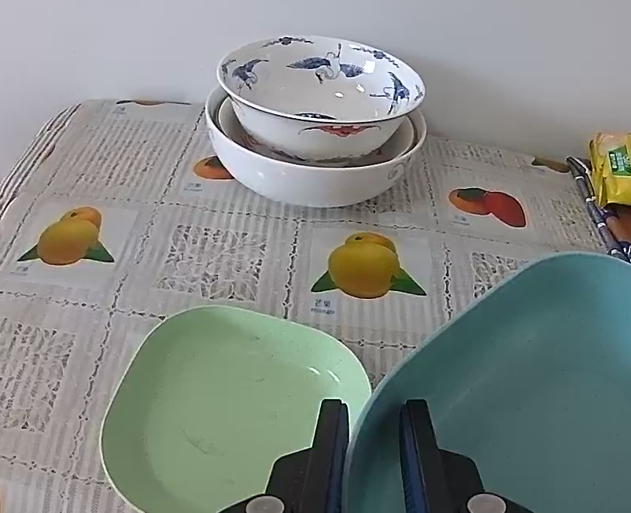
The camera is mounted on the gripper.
In this picture, how far from the camera is the point at x=24, y=27? Round it. Write numbers in words.
Answer: forty-five centimetres
Figure out the depth difference between the point at x=579, y=48 and the closer point at x=135, y=385
Round it. Write numbers in words.
Answer: twenty centimetres
distance from camera to the point at x=383, y=238? Round it. Write numbers in words.
Answer: thirty-nine centimetres
depth from camera for the point at x=169, y=420
Round it. Write numbers in words.
Answer: twenty-seven centimetres
Looking at this photo, what's the depth of the point at x=308, y=160? Round it. Write numbers in words.
Answer: thirty-nine centimetres
Could you work out the distance between the point at x=383, y=238 and the point at x=308, y=160? Round it. Write numbers in words.
Answer: nine centimetres
So how far away from us is the point at x=105, y=189 in this picture? Round it. Write numbers in words.
Answer: forty-one centimetres
Work out how far the point at x=24, y=27 is from the point at x=105, y=189. Round it. Write numbers in words.
Answer: twenty-seven centimetres
